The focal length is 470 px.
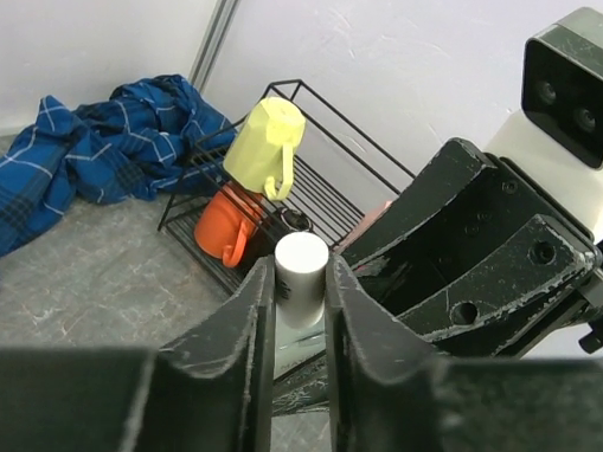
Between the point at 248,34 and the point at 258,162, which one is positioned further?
the point at 248,34

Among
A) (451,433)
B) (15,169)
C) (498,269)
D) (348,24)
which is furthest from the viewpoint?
(348,24)

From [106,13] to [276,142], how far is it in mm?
371

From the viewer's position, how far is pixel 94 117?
0.696 metres

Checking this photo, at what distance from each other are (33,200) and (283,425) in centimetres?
40.9

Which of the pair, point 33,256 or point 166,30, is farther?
point 166,30

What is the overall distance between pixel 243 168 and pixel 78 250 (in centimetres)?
23.9

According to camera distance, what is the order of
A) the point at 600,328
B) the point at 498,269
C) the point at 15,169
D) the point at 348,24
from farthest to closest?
the point at 348,24, the point at 15,169, the point at 600,328, the point at 498,269

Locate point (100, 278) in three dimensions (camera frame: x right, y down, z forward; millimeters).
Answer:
(-256, 67, 594)

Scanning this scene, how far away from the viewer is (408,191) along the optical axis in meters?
0.188

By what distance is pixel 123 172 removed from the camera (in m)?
0.687

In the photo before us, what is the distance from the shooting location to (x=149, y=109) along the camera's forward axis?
747 mm

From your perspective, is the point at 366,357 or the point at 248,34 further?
the point at 248,34

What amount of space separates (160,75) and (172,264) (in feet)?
1.386

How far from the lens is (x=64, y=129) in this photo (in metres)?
0.606

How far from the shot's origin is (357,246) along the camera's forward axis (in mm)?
186

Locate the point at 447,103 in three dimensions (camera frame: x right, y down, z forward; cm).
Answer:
(23.2, -19.5, 72.8)

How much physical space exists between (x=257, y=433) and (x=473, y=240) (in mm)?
136

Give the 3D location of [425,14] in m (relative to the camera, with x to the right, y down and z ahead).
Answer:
(0.192, -0.327, 0.700)

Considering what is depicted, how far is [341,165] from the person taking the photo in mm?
865

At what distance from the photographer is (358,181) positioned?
857 millimetres

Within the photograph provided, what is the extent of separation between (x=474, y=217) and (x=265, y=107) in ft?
1.422

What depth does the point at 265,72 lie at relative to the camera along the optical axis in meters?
0.886
